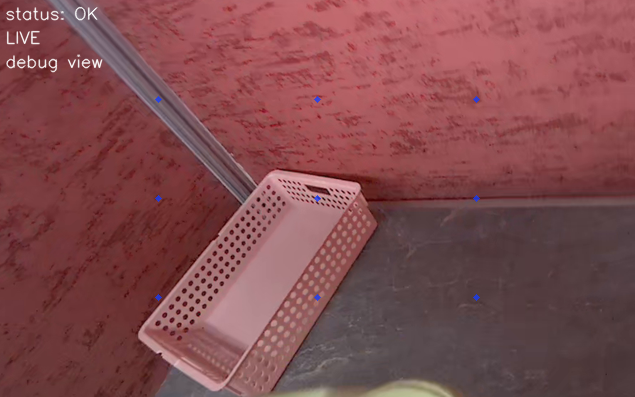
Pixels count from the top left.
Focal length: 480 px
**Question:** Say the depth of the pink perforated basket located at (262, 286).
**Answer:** Around 35.5 in.

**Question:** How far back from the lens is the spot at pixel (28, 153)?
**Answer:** Around 33.0 in.

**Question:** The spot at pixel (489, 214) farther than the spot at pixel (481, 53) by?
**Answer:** Around 6.0 in.

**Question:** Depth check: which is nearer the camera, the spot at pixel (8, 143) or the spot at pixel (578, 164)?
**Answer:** The spot at pixel (578, 164).

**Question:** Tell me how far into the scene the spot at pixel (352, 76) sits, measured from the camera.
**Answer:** Around 26.9 in.

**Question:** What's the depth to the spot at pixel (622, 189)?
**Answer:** Around 22.9 in.

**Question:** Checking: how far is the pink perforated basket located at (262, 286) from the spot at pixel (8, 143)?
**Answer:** Around 15.9 in.

